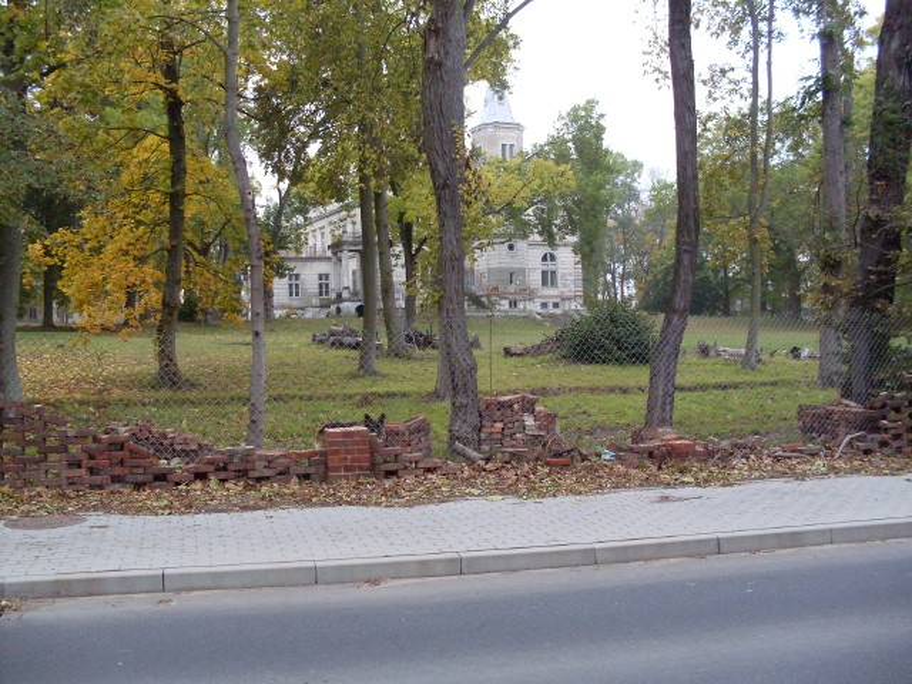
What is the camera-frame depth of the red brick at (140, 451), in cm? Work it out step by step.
Edge pixels: (125, 445), (155, 457)
True span parallel to the image plane: about 34.3 cm
Span in the image = sqrt((155 - 125)^2 + (457 - 445)^2) = 32 px
Focal length: about 850 px
Depth = focal length * true span / span in the image = 850 * 34.3 / 32 = 911.1 cm
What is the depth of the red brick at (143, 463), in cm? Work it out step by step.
Edge pixels: (123, 462), (159, 463)
True span parallel to the image plane: about 38.2 cm
Span in the image = sqrt((159 - 123)^2 + (463 - 462)^2) = 36 px
Depth = focal length * true span / span in the image = 850 * 38.2 / 36 = 901.9 cm
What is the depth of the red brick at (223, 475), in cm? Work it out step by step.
Edge pixels: (210, 476), (239, 476)
True span parallel to the image plane: about 31.6 cm
Span in the image = 239 - 210 = 29 px
Depth = focal length * true span / span in the image = 850 * 31.6 / 29 = 926.2 cm
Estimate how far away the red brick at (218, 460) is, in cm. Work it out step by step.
Edge pixels: (202, 461), (230, 458)
True span parallel to the image plane: about 30.2 cm
Span in the image = sqrt((230 - 202)^2 + (461 - 458)^2) = 28 px
Depth = focal length * true span / span in the image = 850 * 30.2 / 28 = 916.8 cm
